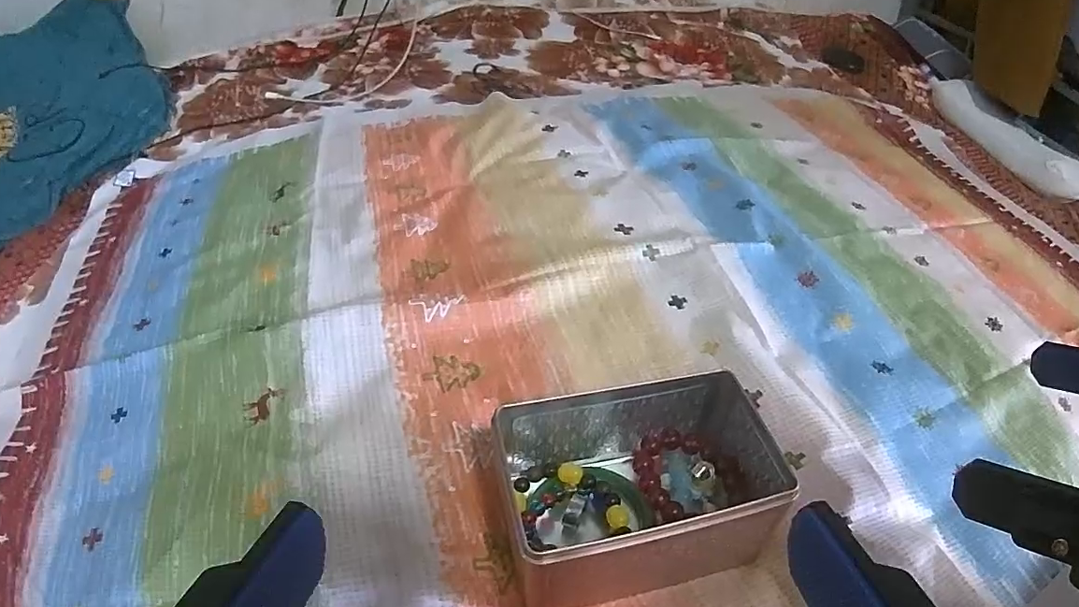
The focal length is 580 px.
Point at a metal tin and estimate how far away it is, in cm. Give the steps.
Position in the image: (589, 427)
Edges: (626, 387), (666, 586)
Apparent size = √((666 − 626)² + (586 − 387)²) = 203 px
Real size ≈ 11.1 cm
Depth = focal length × real size ÷ apparent size = 580 × 11.1 ÷ 203 = 31.7 cm
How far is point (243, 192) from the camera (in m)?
0.573
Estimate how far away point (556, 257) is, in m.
0.486
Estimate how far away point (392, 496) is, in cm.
31.4
